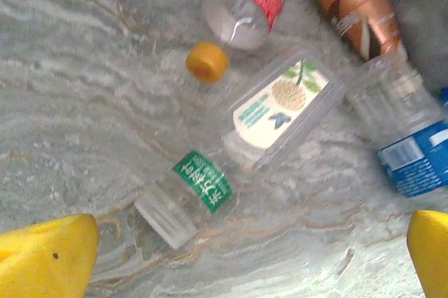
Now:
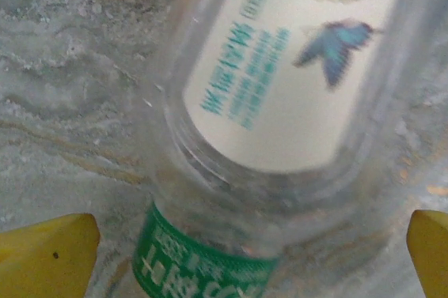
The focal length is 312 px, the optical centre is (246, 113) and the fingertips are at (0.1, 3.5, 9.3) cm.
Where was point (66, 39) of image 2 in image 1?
[162, 86]
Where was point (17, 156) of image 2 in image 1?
[115, 123]
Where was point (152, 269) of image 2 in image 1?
[186, 169]
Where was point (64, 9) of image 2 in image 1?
[166, 75]
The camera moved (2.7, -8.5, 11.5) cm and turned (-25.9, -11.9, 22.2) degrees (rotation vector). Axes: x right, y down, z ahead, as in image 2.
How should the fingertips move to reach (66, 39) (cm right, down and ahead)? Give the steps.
In image 1: (162, 86)
Lens distortion: small
With the camera's turn undone = (162, 86) rotated by (25.9, 11.9, -22.2) degrees = (189, -39)
Disparity in x = 189 − 66 = 123 px
Pixels from centre = 189 − 246 = -57 px
Depth = (focal length × move right − pixels from centre × move ahead) ÷ disparity = (312 × 2.7 − (-57) × 11.5) ÷ 123 = (842.4 − (-655.5)) ÷ 123 = 1497.9 ÷ 123 = 12.2 cm
Right of the camera ≈ -7.2 cm
Down from the camera ≈ -3.0 cm
From the fingertips = (right, down, depth) − fingertips = (-7.2, -3.0, 12.2) − (0.1, 3.5, 9.3) = (-7.3, -6.5, 2.9) cm
Between the fingers? no
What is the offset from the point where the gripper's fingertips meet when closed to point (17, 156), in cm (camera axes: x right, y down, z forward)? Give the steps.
In image 1: (115, 123)
Lens distortion: small
With the camera's turn undone = (115, 123) rotated by (25.9, 11.9, -22.2) degrees = (166, 20)
Disparity in x = 166 − 17 = 149 px
Pixels from centre = 166 − 246 = -80 px
Depth = (focal length × move right − pixels from centre × move ahead) ÷ disparity = (312 × 2.7 − (-80) × 11.5) ÷ 149 = (842.4 − (-920)) ÷ 149 = 1762.4 ÷ 149 = 11.8 cm
Right of the camera ≈ -8.8 cm
Down from the camera ≈ 1.7 cm
From the fingertips = (right, down, depth) − fingertips = (-8.8, 1.7, 11.8) − (0.1, 3.5, 9.3) = (-8.9, -1.8, 2.5) cm
Between the fingers? no
